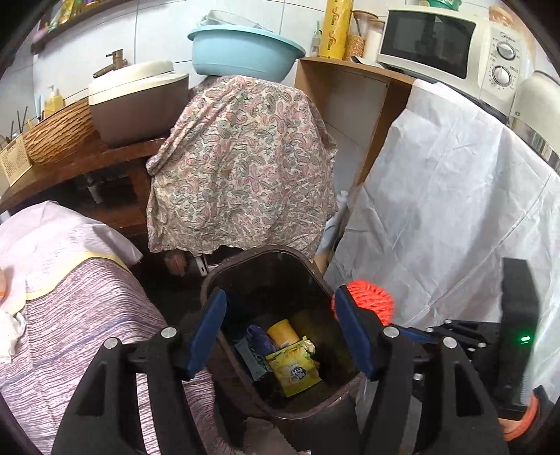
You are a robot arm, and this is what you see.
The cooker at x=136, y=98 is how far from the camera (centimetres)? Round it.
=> 28 cm
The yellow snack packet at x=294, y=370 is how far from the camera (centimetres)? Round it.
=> 43 cm
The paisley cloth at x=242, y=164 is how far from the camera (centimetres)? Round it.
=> 51 cm
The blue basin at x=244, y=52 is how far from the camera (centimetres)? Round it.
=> 37 cm
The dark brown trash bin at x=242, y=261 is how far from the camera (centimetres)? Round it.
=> 39 cm
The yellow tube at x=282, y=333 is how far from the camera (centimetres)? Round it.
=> 52 cm
